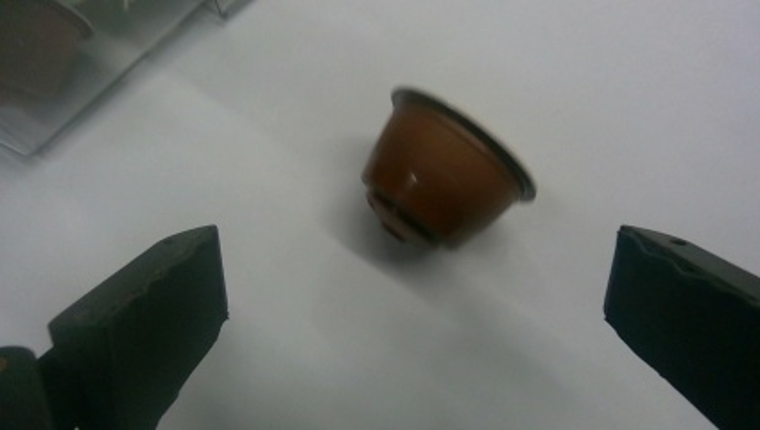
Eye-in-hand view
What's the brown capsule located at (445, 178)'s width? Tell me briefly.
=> It's about 3.9 cm across.
